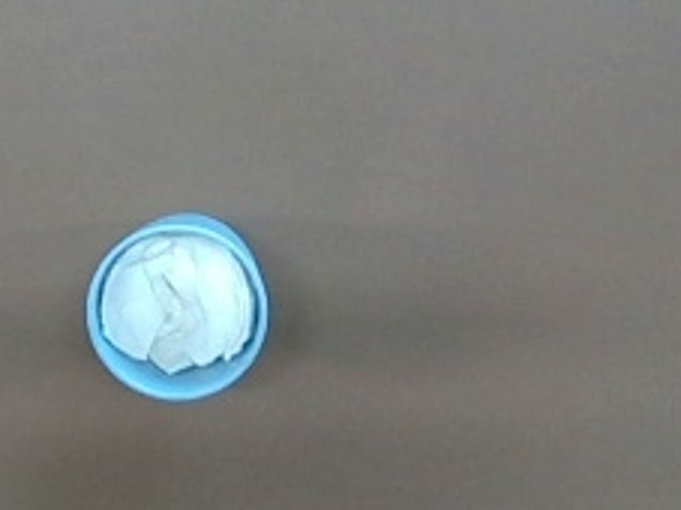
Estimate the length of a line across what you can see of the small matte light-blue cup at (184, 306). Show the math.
Physical size: about 8.2 cm
Opposite edges: (98, 350), (259, 270)
Apparent size = sqrt((259 - 98)^2 + (350 - 270)^2) = 180 px
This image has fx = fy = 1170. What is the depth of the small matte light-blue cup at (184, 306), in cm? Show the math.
Depth = focal length * physical size / apparent size = 1170 * 8.2 / 180 = 53.3 cm
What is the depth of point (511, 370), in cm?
61.3
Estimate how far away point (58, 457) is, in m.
0.626
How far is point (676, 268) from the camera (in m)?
0.603
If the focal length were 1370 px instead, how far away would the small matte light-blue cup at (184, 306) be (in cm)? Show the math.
Depth = focal length * physical size / apparent size = 1370 * 8.2 / 180 = 62.4 cm
